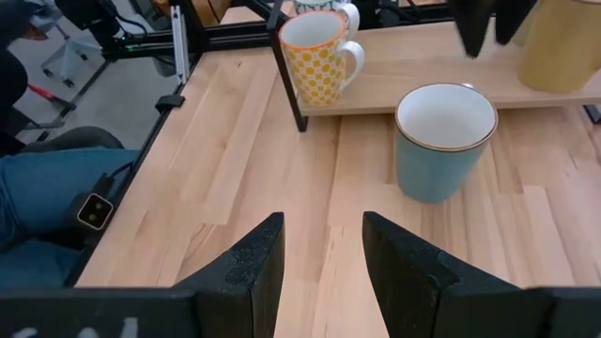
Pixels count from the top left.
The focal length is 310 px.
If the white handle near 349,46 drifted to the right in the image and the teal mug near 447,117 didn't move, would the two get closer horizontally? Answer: Yes
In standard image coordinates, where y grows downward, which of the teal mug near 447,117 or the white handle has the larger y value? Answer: The teal mug
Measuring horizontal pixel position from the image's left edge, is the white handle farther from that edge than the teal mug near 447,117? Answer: No
